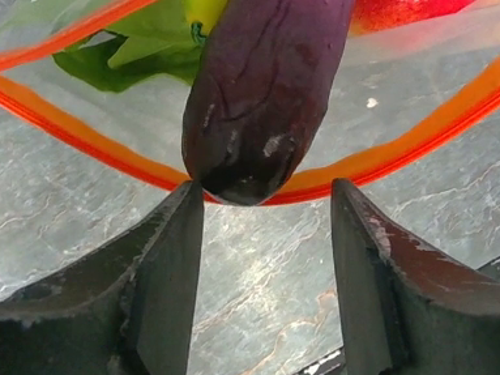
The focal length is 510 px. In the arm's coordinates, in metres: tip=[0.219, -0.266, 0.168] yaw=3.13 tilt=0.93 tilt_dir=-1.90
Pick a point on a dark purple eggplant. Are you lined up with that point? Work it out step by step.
Dark purple eggplant: at (257, 102)
Going straight down, the gripper lands at: (264, 190)
Offset right in the picture ~ -0.009 m
Offset up in the picture ~ 0.025 m
Picture right, in the arm's axes = (cos(yaw), sin(yaw)) = (cos(3.13), sin(3.13)) = (-1.000, 0.012)
Picture up, in the arm's axes = (-sin(yaw), cos(yaw)) = (-0.012, -1.000)
Move = offset right * picture right + offset up * picture up = -0.009 * (-1.000, 0.012) + 0.025 * (-0.012, -1.000) = (0.009, -0.025) m
Goal = tip + move = (0.219, -0.266) + (0.009, -0.025) = (0.228, -0.291) m
Length of the move = sqrt(0.009**2 + (-0.025)**2) = 0.027 m
Lined up (within 0.02 m)? 0.027 >= 0.02, so no
